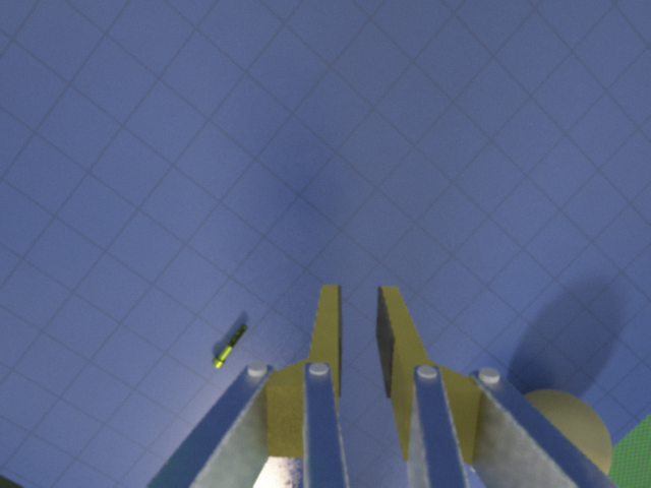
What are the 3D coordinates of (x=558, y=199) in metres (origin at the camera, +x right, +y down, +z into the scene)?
(0.153, -0.029, 0.299)

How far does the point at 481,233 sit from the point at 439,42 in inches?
4.78

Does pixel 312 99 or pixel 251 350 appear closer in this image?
pixel 312 99

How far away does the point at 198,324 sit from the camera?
299mm

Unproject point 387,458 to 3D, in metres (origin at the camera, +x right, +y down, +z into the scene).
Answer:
(0.046, 0.160, 0.342)

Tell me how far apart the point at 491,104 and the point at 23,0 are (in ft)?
0.88

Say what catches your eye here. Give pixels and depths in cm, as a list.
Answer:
- bolt [229,347]: 29.8 cm

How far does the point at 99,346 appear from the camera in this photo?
296mm

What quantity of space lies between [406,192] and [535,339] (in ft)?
0.48

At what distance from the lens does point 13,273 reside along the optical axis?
0.914 feet

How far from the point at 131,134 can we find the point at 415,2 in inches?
7.04

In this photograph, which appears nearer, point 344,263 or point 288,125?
point 288,125

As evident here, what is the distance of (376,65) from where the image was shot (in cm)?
26.6

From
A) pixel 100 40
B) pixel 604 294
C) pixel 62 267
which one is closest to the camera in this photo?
pixel 100 40

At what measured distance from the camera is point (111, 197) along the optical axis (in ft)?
0.89

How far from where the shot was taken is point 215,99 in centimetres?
26.2

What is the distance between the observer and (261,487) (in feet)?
1.11

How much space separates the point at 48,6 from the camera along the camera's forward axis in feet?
0.80
